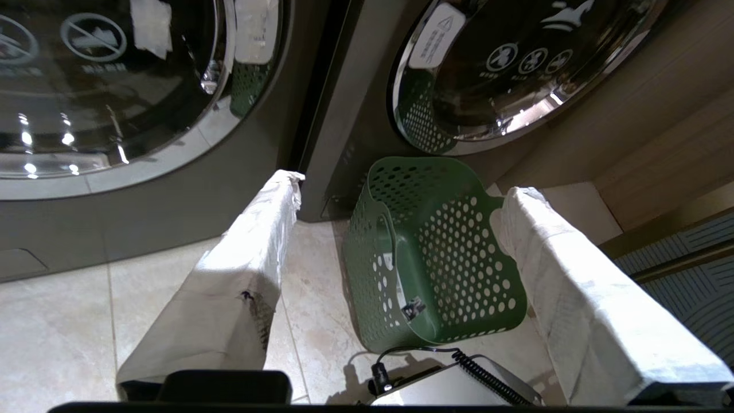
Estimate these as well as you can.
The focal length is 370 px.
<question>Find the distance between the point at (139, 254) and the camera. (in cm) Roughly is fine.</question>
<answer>Roughly 80 cm.</answer>
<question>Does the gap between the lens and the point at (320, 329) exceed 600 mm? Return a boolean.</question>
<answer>true</answer>
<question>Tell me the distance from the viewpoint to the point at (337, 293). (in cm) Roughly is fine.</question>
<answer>Close to 92 cm.</answer>
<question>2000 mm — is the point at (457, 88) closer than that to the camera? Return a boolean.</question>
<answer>true</answer>
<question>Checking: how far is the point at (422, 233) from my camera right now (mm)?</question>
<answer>Close to 1005 mm.</answer>
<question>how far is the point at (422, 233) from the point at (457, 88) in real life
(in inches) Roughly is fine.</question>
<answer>That's roughly 17 in.</answer>
